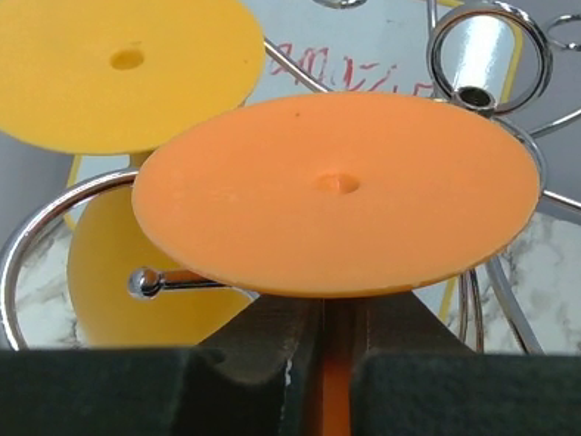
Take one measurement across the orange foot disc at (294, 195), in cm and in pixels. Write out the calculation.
Physical span ≈ 7.2 cm
Edge pixels: (133, 195), (538, 195)
Apparent span = 538 − 133 = 405 px
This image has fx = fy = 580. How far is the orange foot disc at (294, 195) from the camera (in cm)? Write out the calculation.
Distance = focal length × physical span ÷ apparent span = 580 × 7.2 ÷ 405 = 10.3 cm
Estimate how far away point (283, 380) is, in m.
0.061
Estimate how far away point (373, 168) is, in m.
0.113
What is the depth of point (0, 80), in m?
0.138
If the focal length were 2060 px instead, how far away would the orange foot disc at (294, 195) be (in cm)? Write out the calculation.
Distance = focal length × physical span ÷ apparent span = 2060 × 7.2 ÷ 405 = 36.6 cm
